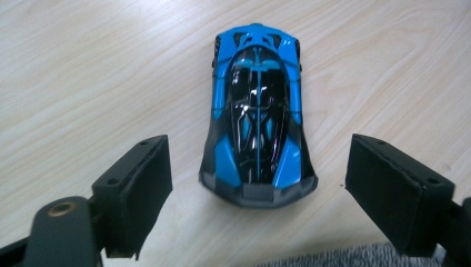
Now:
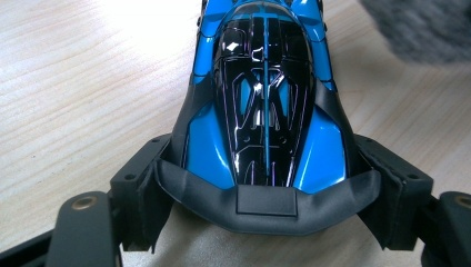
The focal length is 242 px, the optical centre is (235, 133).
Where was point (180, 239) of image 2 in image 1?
[209, 212]
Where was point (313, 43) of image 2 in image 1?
[291, 84]
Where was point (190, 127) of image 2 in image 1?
[215, 150]
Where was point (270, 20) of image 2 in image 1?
[262, 74]
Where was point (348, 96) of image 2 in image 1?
[315, 115]
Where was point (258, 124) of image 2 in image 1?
[253, 147]
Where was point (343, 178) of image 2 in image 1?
[299, 179]
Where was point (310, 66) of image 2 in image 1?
[286, 107]
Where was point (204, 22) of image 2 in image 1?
[217, 66]
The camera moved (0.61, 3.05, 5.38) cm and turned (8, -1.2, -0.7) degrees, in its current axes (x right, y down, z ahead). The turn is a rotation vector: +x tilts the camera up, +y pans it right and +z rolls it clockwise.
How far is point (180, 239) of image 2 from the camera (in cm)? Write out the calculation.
Match in image 1: (209, 212)
Lens distortion: small
Corrected for the turn = (209, 212) rotated by (-8, 1.2, 0.7) degrees = (212, 251)
Shift in x = 212 - 180 = 32 px
Pixels from centre = 212 - 235 = -23 px
Depth = (focal length * move right - pixels from centre * move ahead) / shift = (242 * 0.61 - (-23) * 5.38) / 32 = (147.62 - (-123.74)) / 32 = 271.36 / 32 = 8.5 cm
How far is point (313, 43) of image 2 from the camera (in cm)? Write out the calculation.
Match in image 1: (291, 84)
Lens distortion: small
Corrected for the turn = (291, 84) rotated by (-8, 1.2, 0.7) degrees = (296, 119)
Shift in y = 119 - 43 = 76 px
Pixels from centre = 119 - 133 = -14 px
Depth = (focal length * move down - pixels from centre * move ahead) / shift = (242 * 3.05 - (-14) * 5.38) / 76 = (738.1 - (-75.32)) / 76 = 813.42 / 76 = 10.7 cm
